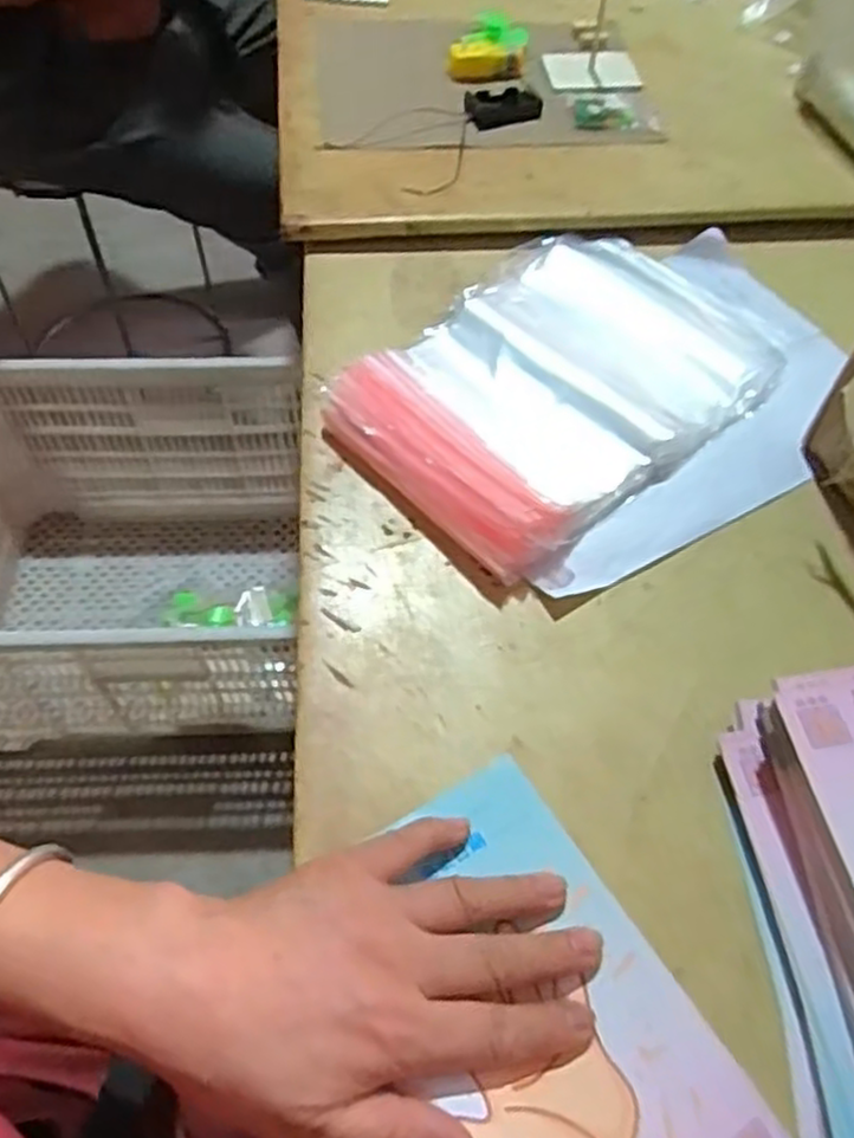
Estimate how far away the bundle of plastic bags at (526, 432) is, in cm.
55.8
